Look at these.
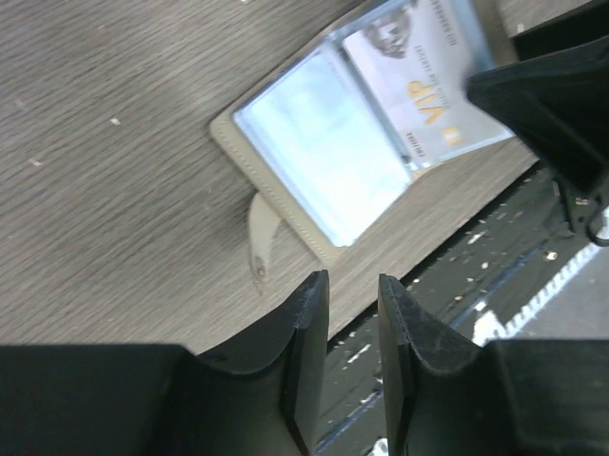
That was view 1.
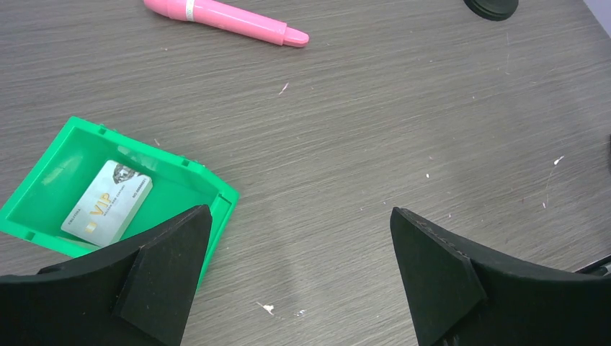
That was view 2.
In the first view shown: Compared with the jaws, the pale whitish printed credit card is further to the right in the image.
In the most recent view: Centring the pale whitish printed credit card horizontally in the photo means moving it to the right.
